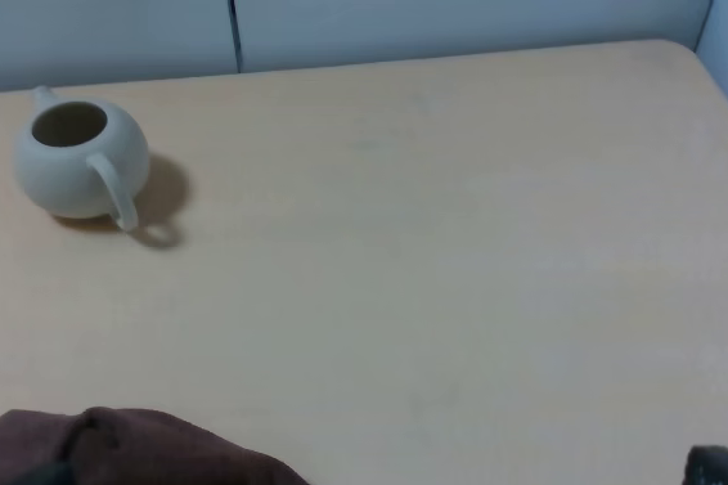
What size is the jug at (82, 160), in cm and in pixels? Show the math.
Actual size ≈ 8.2 cm
Endpoints: (68, 218), (98, 101)
Apparent size = √((98 − 68)² + (218 − 101)²) = 121 px
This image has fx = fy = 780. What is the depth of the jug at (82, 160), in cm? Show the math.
Depth = focal length × actual size / apparent size = 780 × 8.2 / 121 = 52.9 cm
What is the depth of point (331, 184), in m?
0.564
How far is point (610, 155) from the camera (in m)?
0.581
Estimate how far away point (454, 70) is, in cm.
65.5
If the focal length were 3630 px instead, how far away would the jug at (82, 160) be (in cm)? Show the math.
Depth = focal length × actual size / apparent size = 3630 × 8.2 / 121 = 246.0 cm
